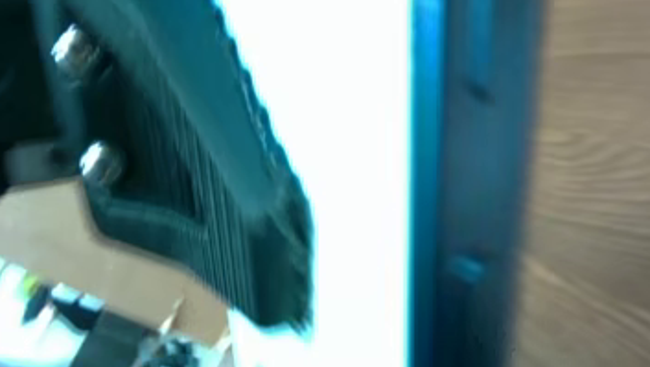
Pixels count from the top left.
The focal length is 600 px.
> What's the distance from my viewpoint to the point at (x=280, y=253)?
5.6 cm
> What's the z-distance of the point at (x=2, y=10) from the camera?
11.2 cm
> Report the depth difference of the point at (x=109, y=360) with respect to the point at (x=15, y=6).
336.7 cm
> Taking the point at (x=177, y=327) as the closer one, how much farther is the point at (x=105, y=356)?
250.4 cm
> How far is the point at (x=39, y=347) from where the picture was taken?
334.4 cm
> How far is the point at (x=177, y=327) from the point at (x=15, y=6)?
91.5 cm
